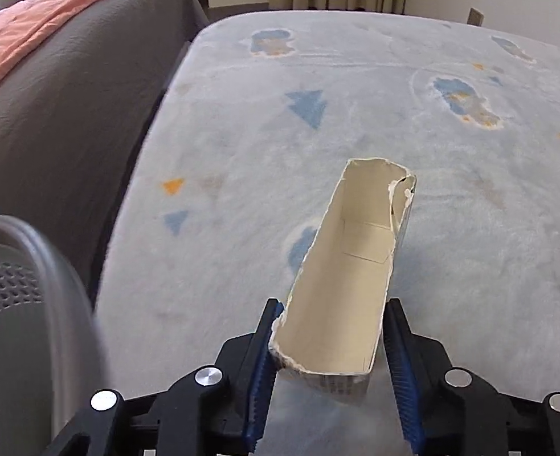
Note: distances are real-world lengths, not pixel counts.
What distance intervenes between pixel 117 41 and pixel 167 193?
526 millimetres

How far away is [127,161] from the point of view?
610 mm

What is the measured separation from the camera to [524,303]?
0.483 feet

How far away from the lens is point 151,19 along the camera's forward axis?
670 mm

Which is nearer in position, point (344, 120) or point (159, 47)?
point (344, 120)

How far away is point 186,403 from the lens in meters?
0.07

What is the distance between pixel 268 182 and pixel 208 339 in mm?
99

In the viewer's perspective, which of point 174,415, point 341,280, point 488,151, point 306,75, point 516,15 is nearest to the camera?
point 174,415

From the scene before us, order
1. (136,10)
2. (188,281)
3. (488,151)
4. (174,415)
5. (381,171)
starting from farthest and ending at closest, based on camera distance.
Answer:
(136,10) > (488,151) > (188,281) > (381,171) > (174,415)

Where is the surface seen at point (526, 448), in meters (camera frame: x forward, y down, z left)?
(0.053, 0.051, -0.054)

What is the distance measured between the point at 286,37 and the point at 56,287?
13.34 inches

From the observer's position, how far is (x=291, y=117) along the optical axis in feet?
0.82

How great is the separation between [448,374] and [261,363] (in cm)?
4.7

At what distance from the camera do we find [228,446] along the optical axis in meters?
0.06

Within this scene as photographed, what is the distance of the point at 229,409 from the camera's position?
0.07m

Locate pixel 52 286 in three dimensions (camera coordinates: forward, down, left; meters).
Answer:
(0.145, 0.028, 0.114)

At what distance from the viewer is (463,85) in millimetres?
286

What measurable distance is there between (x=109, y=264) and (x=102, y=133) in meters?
0.43

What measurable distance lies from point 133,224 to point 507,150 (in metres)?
0.27

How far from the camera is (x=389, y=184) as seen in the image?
0.389 ft

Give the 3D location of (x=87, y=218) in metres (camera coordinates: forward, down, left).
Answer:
(0.472, -0.015, 0.292)

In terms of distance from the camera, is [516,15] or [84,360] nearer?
[84,360]

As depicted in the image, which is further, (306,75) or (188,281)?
(306,75)
